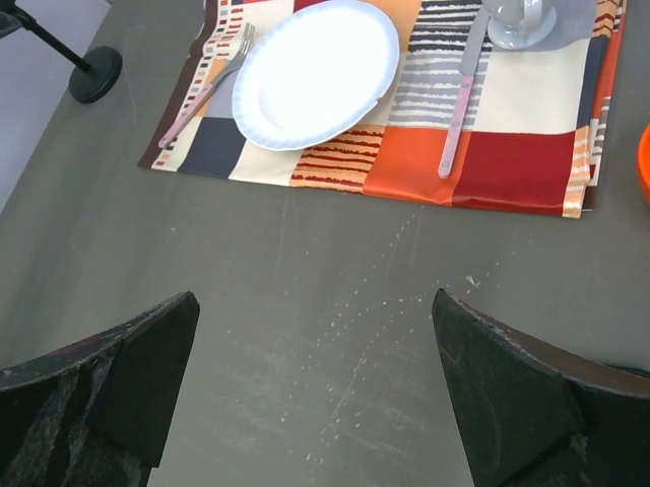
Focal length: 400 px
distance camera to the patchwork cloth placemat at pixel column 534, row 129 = 367 millimeters
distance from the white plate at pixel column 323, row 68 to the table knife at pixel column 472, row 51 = 170 millimeters
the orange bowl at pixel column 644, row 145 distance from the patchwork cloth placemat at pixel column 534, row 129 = 96 millimeters
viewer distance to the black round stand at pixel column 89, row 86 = 681 millimeters
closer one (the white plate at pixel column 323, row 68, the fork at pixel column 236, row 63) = The white plate
